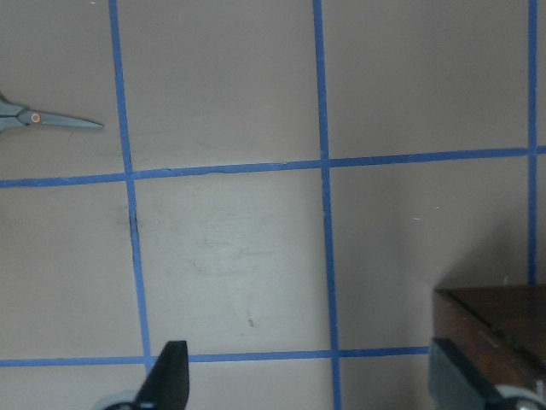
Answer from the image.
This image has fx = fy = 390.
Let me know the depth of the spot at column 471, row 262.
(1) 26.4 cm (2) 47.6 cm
(2)
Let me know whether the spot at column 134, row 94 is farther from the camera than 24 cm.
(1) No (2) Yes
(2)
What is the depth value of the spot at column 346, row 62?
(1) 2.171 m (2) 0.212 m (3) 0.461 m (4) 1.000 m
(3)
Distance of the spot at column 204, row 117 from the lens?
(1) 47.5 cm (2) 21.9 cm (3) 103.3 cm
(1)
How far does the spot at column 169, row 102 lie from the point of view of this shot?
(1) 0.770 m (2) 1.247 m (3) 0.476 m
(3)
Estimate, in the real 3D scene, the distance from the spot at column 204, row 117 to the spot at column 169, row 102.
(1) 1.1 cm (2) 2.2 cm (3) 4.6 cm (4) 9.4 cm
(3)
